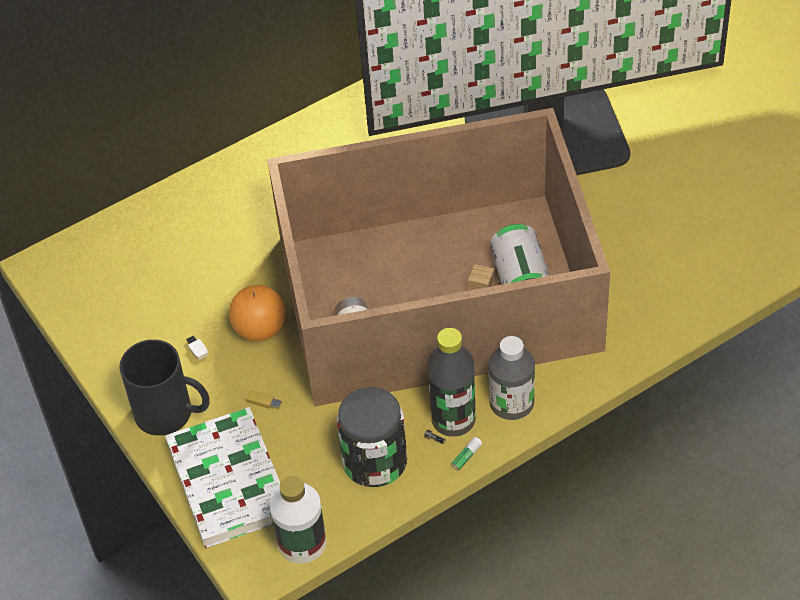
Weighing the spot at pixel <704, 54> against the jar at <372, 437> for camera distance, the nearer is the jar at <372, 437>.
Between the spot at pixel <243, 161> and the book at <225, 476>, the one lying at greater depth is the spot at pixel <243, 161>.
The z-distance from the camera to the plug at <262, 400> is two hundred thirty-nine centimetres.
